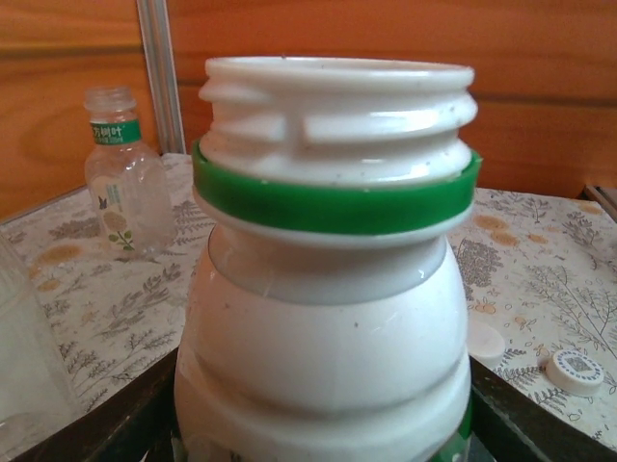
quick q: the bottle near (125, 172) or the white cap near (575, 372), which is smaller in real life?
A. the bottle
B. the white cap

B

If the robot picked up the bottle, which horizontal direction would it need to carry it to reach the white cap near (575, 372)?
A. left
B. right

B

To head to the bottle, should the white cap near (575, 372) move down or up in the image?
A. down
B. up

B

